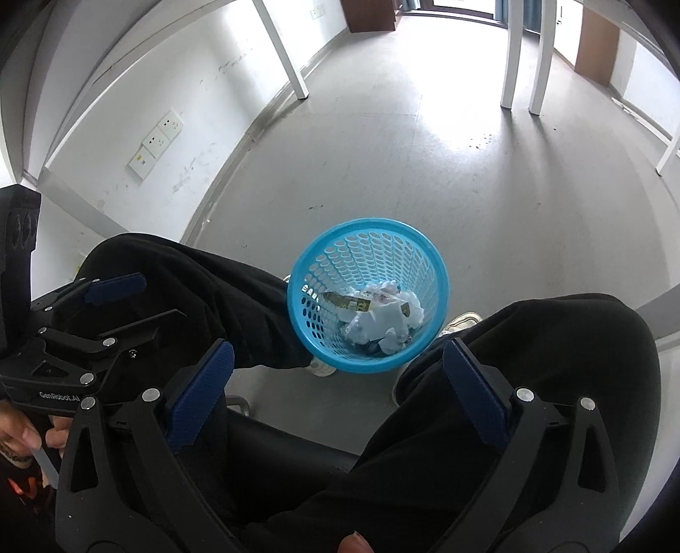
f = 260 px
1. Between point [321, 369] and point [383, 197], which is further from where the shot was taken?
Point [383, 197].
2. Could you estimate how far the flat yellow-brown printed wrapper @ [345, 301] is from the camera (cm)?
53.0 centimeters.
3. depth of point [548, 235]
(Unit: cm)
60.9 centimeters.
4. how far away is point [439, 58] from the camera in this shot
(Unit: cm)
113.3 centimeters.
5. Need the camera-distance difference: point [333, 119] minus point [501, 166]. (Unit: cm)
28.9 centimeters.
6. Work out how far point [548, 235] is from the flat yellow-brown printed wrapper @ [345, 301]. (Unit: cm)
66.5 centimeters.
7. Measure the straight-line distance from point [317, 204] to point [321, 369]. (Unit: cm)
51.9 centimeters.
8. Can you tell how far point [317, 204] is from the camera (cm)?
84.9 centimeters.
